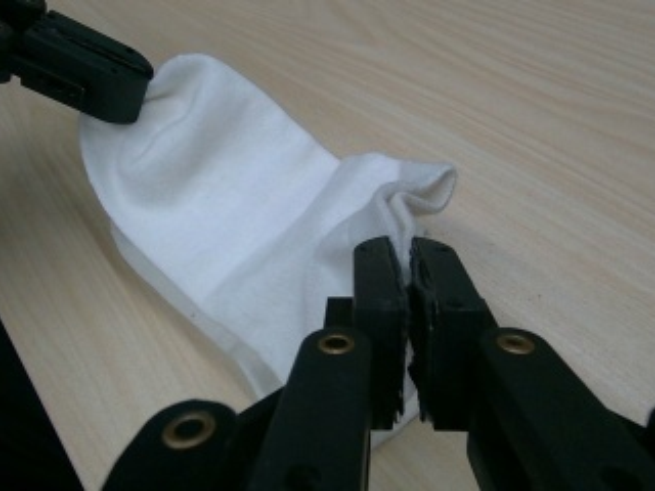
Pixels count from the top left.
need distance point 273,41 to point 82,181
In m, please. Around 0.140 m, point to point.
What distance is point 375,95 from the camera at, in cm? Depth: 23.9 cm.
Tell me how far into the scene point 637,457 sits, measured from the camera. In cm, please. I'd say 4.6 cm.
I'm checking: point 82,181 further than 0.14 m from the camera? Yep
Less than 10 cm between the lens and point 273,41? Nope
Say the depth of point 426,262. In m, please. Somewhere near 0.090 m.
